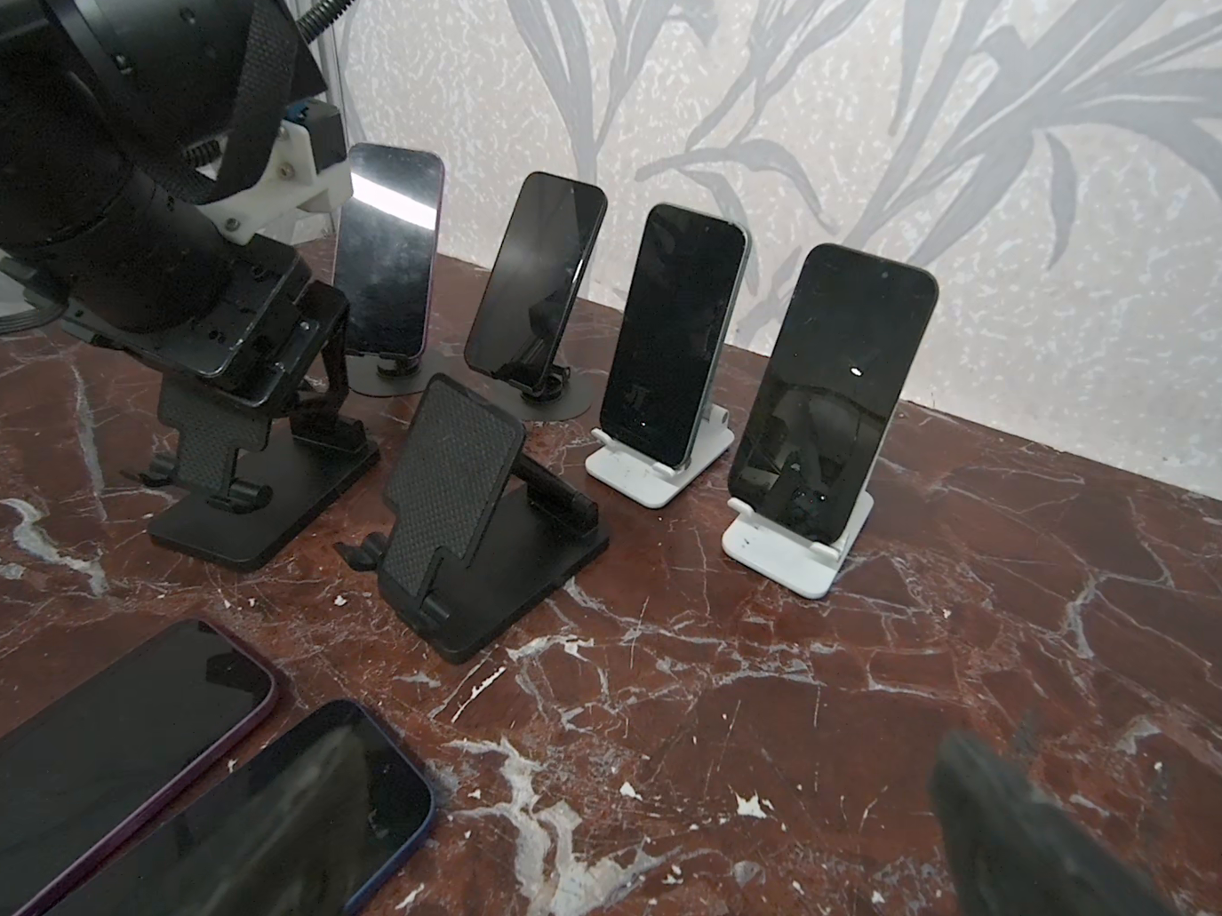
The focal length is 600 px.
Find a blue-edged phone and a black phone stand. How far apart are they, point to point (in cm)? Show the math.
Blue-edged phone: pixel (400, 794), depth: about 22.9 cm
Black phone stand: pixel (513, 538), depth: about 35.1 cm
Difference in the image plane: about 7.0 cm
Depth difference = 35.1 - 22.9 = 12.2 cm
Total distance = sqrt(difference in the image plane^2 + depth difference^2) = sqrt(7.0^2 + 12.2^2) = 14.1 cm
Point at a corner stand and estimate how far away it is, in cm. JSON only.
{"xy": [625, 468], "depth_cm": 41.2}
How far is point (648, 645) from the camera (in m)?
0.307
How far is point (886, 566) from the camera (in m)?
0.369
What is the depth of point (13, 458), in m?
0.376
